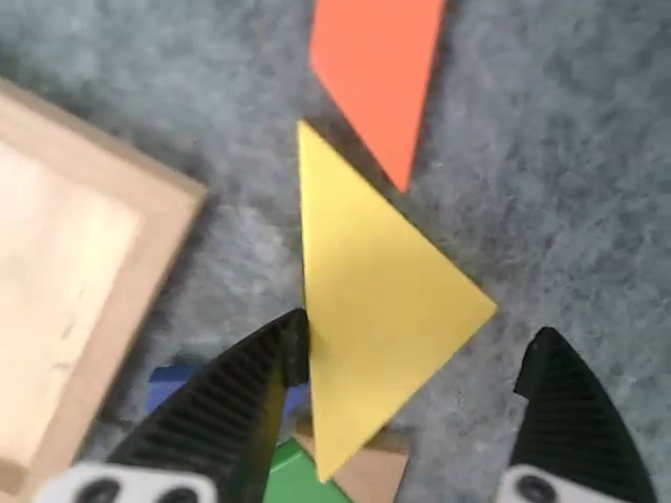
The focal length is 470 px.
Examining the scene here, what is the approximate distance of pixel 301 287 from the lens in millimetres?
132

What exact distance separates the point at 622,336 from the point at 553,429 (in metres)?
0.072

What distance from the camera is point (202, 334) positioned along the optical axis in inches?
5.39

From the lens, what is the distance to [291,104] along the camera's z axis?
114 mm

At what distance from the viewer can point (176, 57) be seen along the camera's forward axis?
0.110 m

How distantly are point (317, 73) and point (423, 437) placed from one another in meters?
0.115

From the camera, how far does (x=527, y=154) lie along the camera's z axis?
0.119m

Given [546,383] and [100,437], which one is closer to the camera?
[546,383]

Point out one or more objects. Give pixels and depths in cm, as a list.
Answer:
- yellow triangle (367,304): 12.0 cm

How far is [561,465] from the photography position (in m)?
0.078

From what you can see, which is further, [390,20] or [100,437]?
[100,437]

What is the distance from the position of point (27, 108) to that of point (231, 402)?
7.8 centimetres

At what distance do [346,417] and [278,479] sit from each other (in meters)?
0.036

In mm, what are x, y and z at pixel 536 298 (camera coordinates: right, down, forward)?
(58, 15, 135)

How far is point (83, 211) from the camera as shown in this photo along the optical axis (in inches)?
4.67

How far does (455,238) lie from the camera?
0.128 metres

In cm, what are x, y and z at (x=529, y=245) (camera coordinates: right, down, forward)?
(5.4, 0.0, 12.9)

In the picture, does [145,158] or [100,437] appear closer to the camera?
[145,158]
